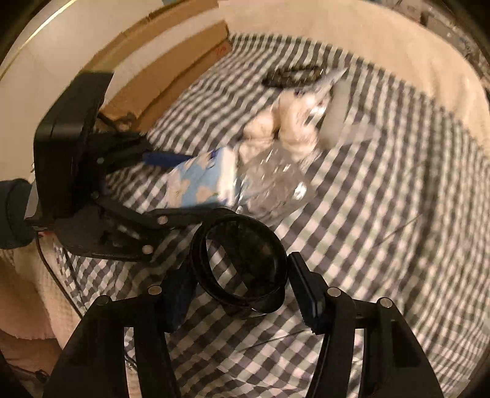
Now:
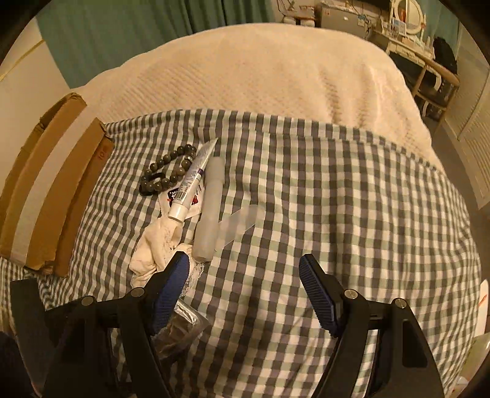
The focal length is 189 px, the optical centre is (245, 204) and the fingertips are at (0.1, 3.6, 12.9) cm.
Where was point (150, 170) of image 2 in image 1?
[278, 70]
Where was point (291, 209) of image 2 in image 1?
[398, 143]
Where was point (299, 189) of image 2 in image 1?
[406, 132]
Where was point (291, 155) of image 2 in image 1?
[403, 106]
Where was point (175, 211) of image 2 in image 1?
[307, 99]
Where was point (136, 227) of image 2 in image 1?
[253, 107]
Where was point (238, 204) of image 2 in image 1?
[358, 120]
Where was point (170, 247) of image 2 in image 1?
[299, 121]
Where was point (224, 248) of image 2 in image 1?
[342, 145]
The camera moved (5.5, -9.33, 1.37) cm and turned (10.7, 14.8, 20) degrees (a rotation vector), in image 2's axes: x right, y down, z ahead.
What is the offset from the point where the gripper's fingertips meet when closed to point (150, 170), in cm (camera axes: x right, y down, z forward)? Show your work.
Same point in image 1: (278, 70)
Lens distortion: too large to triangulate
Depth by eye ≈ 22.4 cm
Right of the camera ≈ -12.6 cm
Down from the camera ≈ -4.5 cm
From the fingertips = (right, down, depth) - fingertips = (-12.6, -4.5, 22.4) - (0.1, 3.6, 12.9) = (-12.7, -8.1, 9.5) cm
Would closing now pinch that exact spot? no
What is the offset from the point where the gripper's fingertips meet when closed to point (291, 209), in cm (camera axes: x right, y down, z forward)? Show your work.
Same point in image 1: (398, 143)
Lens distortion: too large to triangulate
Depth by eye ≈ 19.4 cm
Right of the camera = (x - centre x) · depth / focal length = (291 - 245) · 19.4 / 189 = 4.7 cm
Down from the camera = (y - centre y) · depth / focal length = (209 - 204) · 19.4 / 189 = 0.5 cm
From the fingertips = (right, down, depth) - fingertips = (4.7, 0.5, 19.4) - (0.1, 3.6, 12.9) = (4.6, -3.1, 6.5) cm
Would closing now pinch that exact spot? no
